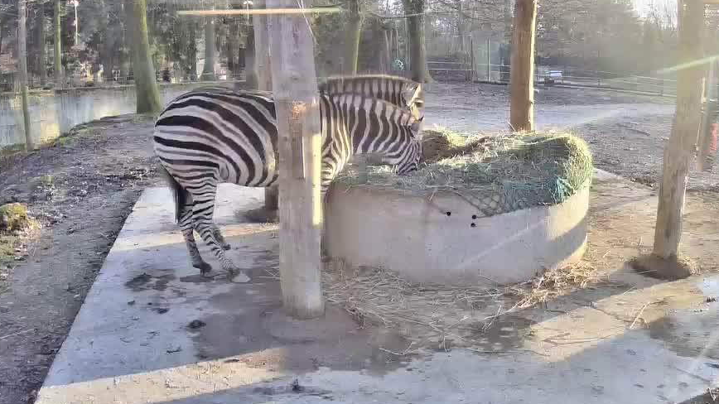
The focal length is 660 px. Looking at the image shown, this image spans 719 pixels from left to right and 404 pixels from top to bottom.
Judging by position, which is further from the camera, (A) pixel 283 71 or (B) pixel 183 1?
(B) pixel 183 1

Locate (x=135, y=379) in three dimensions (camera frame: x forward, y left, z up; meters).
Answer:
(4.11, 1.33, -1.06)

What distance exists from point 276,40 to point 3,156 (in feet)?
41.0

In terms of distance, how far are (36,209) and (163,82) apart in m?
15.0

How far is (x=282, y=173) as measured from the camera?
180 inches

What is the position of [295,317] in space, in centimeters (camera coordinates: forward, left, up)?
(483, 45, -82)

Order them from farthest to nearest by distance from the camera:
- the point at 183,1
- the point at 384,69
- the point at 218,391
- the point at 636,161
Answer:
the point at 384,69 → the point at 183,1 → the point at 636,161 → the point at 218,391

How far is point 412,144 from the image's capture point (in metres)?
6.67

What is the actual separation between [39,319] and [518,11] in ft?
21.7

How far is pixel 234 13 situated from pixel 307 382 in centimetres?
218

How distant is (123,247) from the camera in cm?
665

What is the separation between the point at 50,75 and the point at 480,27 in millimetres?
17720

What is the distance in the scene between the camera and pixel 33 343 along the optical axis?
501cm

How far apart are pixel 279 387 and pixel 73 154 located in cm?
996

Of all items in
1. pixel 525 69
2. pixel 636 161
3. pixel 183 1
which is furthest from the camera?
pixel 183 1

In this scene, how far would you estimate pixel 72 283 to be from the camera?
20.4 ft

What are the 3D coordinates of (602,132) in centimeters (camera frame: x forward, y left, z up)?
(1435, -540, 153)

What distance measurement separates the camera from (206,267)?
6013mm

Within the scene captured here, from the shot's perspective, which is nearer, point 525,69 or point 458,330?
point 458,330

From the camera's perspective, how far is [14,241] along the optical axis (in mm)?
7403

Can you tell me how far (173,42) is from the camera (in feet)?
96.1

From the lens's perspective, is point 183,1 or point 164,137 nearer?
point 164,137

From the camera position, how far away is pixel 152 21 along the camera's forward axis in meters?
27.7
